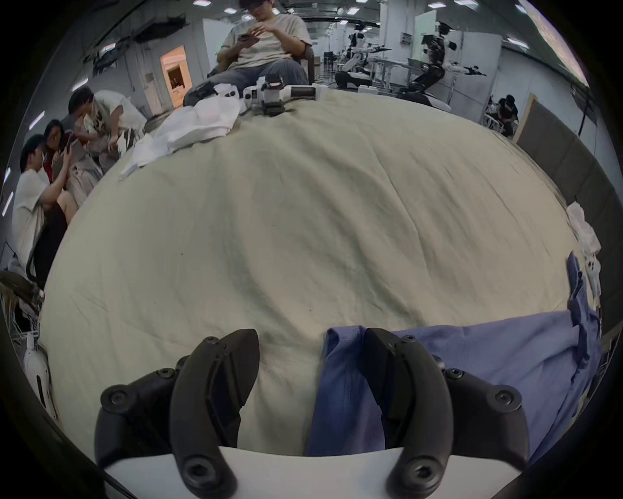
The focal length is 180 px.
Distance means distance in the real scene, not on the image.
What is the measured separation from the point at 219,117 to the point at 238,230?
30.0 centimetres

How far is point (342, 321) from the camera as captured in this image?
4.20 inches

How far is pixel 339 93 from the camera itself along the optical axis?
469mm

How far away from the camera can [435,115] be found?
0.402m

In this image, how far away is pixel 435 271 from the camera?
0.122m

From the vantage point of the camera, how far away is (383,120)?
302mm

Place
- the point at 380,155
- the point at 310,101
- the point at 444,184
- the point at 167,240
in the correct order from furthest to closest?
the point at 310,101
the point at 380,155
the point at 444,184
the point at 167,240

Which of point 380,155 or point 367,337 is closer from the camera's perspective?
point 367,337

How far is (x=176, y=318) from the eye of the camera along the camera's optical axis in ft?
0.350

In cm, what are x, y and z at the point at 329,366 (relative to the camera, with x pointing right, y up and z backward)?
(1.0, -6.6, -9.1)

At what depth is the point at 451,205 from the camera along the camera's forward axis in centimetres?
16.1

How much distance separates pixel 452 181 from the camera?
0.613 ft

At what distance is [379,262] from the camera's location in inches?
5.01

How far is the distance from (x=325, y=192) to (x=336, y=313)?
0.364ft

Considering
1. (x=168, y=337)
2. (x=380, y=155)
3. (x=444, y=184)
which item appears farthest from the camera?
(x=380, y=155)

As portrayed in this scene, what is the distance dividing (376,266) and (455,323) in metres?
0.074

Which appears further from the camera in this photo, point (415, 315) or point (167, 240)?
point (167, 240)

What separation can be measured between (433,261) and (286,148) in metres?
0.216

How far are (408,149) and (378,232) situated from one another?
186mm

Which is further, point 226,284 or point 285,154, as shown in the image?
point 285,154

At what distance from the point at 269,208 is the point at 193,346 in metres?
0.127

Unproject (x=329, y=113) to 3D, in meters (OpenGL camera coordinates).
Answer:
(0.037, 0.286, -0.317)

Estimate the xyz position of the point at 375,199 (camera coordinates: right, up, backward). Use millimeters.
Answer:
(60, 47, -162)
